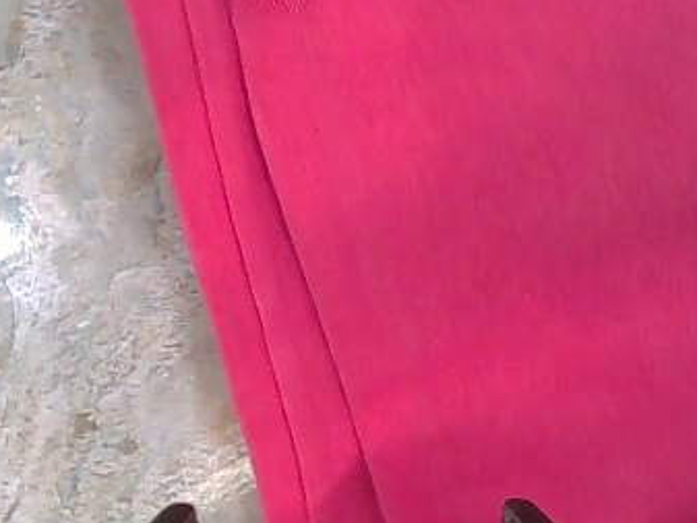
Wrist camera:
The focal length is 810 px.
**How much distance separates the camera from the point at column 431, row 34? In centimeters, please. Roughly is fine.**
Relative to the camera, the point at column 431, row 34 sits at a depth of 19 cm.

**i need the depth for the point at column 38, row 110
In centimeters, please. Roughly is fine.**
The camera sees the point at column 38, row 110 at a depth of 21 cm.

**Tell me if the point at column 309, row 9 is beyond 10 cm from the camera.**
yep

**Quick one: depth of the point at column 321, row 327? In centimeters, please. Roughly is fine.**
From where the picture was taken, the point at column 321, row 327 is about 20 cm away.

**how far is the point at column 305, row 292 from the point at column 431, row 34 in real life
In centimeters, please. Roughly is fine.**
The distance separating the point at column 431, row 34 and the point at column 305, row 292 is roughly 7 cm.

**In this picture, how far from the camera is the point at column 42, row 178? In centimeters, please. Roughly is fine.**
The depth of the point at column 42, row 178 is 21 cm.

